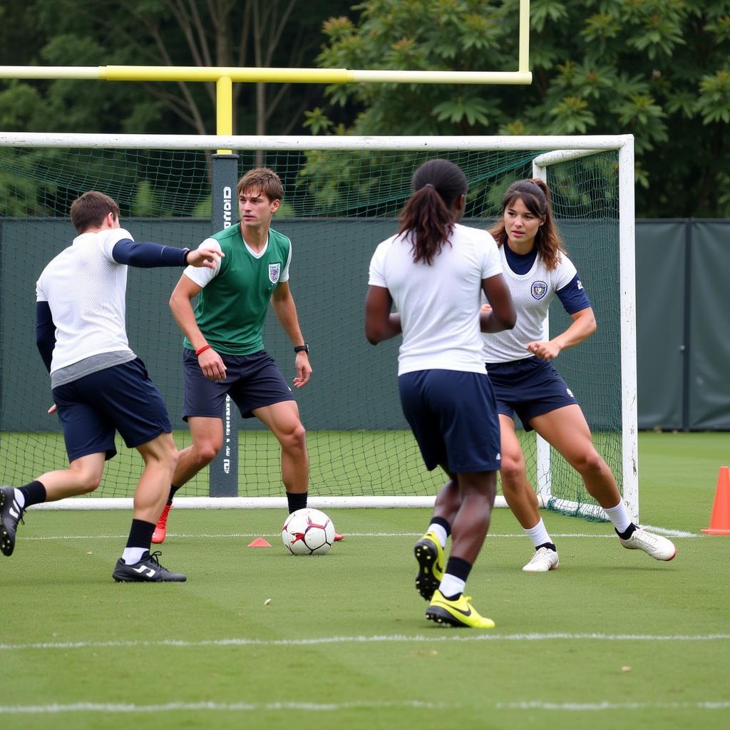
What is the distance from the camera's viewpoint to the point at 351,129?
44.5 metres

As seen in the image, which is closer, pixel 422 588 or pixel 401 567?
pixel 422 588

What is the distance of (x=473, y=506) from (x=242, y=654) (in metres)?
1.47

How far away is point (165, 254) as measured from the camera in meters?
13.0

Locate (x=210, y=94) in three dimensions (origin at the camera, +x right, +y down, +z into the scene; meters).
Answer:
(-3.25, -5.70, 56.84)

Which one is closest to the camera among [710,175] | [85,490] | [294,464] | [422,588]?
[422,588]

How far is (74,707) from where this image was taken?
8.70m

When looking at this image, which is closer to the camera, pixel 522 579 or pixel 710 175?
pixel 522 579

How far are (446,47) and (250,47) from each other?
21.6 metres

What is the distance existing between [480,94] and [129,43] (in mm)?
19108

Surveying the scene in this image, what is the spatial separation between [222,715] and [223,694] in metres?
0.52

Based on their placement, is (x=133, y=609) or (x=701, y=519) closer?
(x=133, y=609)

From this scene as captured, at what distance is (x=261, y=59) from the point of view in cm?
5728

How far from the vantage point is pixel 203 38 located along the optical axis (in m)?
54.5

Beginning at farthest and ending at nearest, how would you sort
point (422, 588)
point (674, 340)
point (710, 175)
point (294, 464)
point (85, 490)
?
point (710, 175) → point (674, 340) → point (294, 464) → point (85, 490) → point (422, 588)

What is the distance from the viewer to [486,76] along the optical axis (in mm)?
21344

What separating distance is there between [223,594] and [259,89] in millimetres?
42064

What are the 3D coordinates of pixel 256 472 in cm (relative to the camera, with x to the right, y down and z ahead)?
(-107, 105, 2647)

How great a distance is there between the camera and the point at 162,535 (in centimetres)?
1702

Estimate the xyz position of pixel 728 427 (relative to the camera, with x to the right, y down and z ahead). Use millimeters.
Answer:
(4768, 819, 35437)

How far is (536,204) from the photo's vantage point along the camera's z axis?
1433 centimetres

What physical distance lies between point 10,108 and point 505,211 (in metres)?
42.9

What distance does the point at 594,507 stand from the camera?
20078mm
